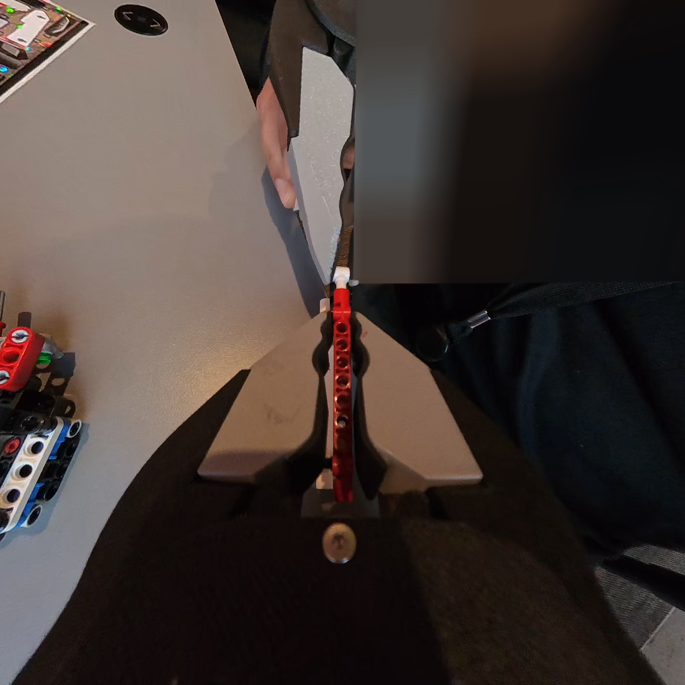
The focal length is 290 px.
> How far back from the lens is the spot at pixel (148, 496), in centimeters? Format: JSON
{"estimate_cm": 6.0}
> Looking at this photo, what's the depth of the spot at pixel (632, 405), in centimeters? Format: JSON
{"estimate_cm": 16.1}
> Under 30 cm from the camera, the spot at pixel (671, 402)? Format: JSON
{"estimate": true}
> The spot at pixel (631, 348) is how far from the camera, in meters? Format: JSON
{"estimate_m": 0.158}
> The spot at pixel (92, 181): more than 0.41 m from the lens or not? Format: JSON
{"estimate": false}
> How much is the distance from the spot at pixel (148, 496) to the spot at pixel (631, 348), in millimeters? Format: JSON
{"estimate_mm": 225}
